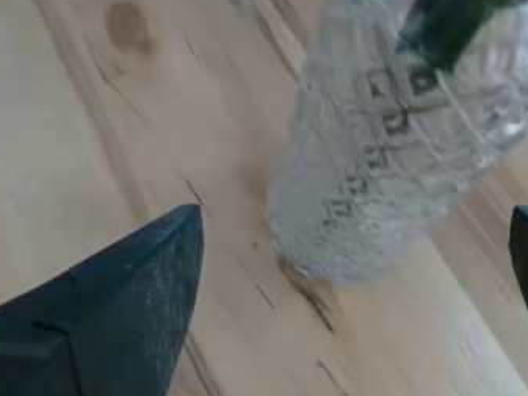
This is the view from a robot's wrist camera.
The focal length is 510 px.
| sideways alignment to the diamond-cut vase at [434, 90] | Right: 13 millimeters |
